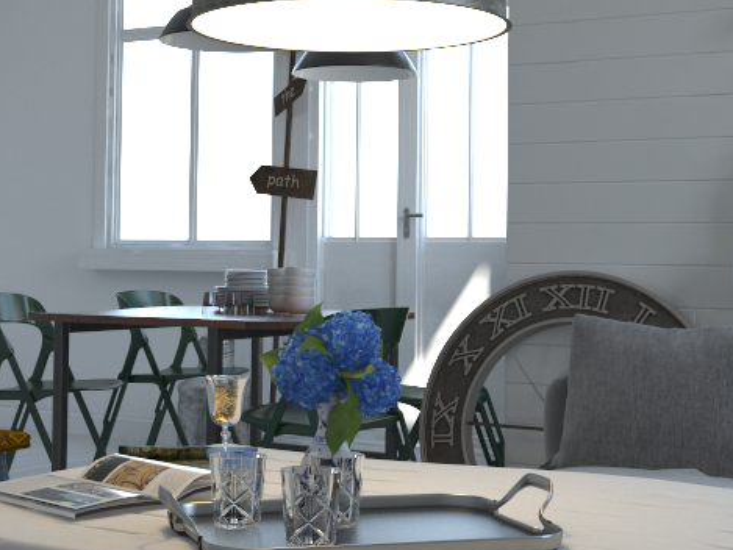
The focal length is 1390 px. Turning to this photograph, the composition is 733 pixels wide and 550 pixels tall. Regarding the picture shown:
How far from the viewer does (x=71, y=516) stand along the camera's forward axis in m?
2.33

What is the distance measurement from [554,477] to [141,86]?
653 centimetres

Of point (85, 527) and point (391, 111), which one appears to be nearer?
point (85, 527)

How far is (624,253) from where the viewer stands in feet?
16.5

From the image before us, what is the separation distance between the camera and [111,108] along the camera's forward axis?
9.02 m

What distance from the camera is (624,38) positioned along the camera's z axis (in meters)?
5.02

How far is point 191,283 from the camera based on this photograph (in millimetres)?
8711

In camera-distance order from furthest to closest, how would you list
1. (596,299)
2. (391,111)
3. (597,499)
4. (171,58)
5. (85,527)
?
(171,58), (391,111), (596,299), (597,499), (85,527)

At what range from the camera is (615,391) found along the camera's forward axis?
4.36 m

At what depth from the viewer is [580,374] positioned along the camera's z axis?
4473 millimetres

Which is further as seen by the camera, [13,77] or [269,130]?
[13,77]

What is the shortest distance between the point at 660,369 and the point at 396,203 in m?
3.92

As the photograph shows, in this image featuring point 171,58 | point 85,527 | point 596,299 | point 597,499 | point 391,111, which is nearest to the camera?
point 85,527

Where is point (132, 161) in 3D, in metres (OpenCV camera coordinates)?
(-1.54, -0.74, 9.00)

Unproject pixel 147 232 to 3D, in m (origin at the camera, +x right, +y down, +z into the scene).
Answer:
(-1.42, -0.28, 8.94)

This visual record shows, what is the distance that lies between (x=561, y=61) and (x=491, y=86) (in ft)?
8.96

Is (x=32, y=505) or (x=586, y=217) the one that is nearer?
(x=32, y=505)

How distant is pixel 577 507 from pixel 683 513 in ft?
0.61

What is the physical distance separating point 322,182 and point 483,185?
104 centimetres

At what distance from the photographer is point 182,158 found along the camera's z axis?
8820 millimetres

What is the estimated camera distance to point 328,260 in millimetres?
8301

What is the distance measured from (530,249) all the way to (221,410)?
2.58 meters

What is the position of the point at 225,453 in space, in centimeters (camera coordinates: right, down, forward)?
(-23, 30, 231)
